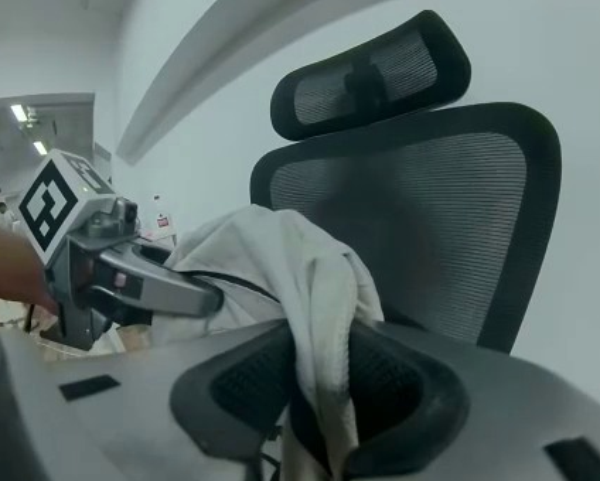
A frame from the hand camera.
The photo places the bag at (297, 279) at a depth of 11.3 cm.
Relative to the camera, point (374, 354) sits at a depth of 8.4 cm.
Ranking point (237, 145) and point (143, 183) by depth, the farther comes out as point (143, 183).
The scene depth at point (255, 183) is 46.7 cm.
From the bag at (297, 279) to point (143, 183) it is 182.1 cm.
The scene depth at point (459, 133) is 20.7 cm.
